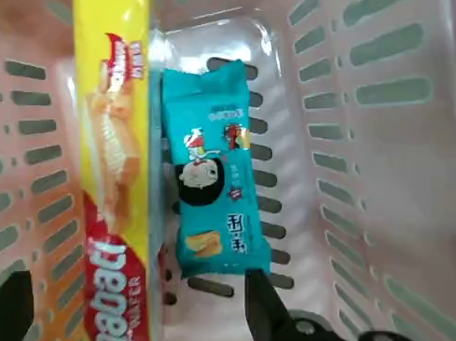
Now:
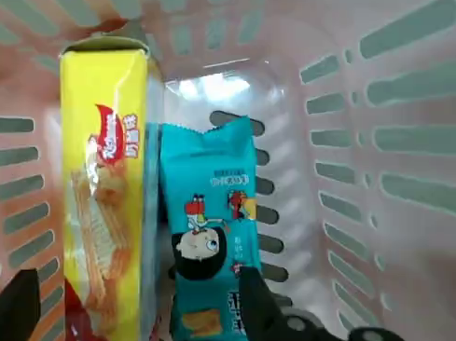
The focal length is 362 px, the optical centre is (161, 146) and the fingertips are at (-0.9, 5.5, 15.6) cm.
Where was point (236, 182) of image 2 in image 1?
[231, 116]
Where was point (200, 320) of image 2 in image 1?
[202, 242]
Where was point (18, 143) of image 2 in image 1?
[33, 88]
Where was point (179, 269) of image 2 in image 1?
[182, 197]
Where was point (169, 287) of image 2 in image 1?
[174, 220]
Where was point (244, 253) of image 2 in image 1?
[240, 180]
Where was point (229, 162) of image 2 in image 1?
[225, 99]
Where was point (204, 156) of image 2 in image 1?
[202, 94]
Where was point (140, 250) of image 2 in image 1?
[147, 160]
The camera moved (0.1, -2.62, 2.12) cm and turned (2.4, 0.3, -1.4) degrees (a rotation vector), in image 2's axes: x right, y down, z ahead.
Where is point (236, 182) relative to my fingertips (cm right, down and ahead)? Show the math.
Same point in image 1: (231, 116)
Lens distortion: small
Without the rotation = (231, 116) rotated by (-2.4, -0.3, 1.4) degrees = (229, 133)
Disparity in y = 133 - 182 = -49 px
Pixels from centre = 133 - 146 = -13 px
Depth = (focal length × move down - pixels from centre × move ahead) / disparity = (362 × (-2.62) - (-13) × 2.12) / (-49) = (-948.44 - (-27.56)) / (-49) = -920.88 / (-49) = 18.8 cm
Right of the camera = (x - centre x) × depth / focal length = (236 - 161) × 18.8 / 362 = 3.9 cm
Down from the camera = (y - centre y) × depth / focal length = (182 - 146) × 18.8 / 362 = 1.9 cm
Offset = (right, down, depth) - fingertips = (3.9, 1.9, 18.8) - (-0.9, 5.5, 15.6) = (4.8, -3.6, 3.2) cm
Would closing now pinch that exact spot? no
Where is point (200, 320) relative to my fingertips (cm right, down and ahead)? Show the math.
Same point in image 1: (202, 242)
Lens distortion: small
Without the rotation = (202, 242) rotated by (-2.4, -0.3, 1.4) degrees = (198, 259)
Disparity in y = 259 - 320 = -61 px
Pixels from centre = 259 - 146 = 113 px
Depth = (focal length × move down - pixels from centre × move ahead) / disparity = (362 × (-2.62) - 113 × 2.12) / (-61) = (-948.44 - 239.56) / (-61) = -1188 / (-61) = 19.5 cm
Right of the camera = (x - centre x) × depth / focal length = (200 - 161) × 19.5 / 362 = 2.1 cm
Down from the camera = (y - centre y) × depth / focal length = (320 - 146) × 19.5 / 362 = 9.4 cm
Offset = (right, down, depth) - fingertips = (2.1, 9.4, 19.5) - (-0.9, 5.5, 15.6) = (3.0, 3.9, 3.9) cm
Would closing now pinch that exact spot? no
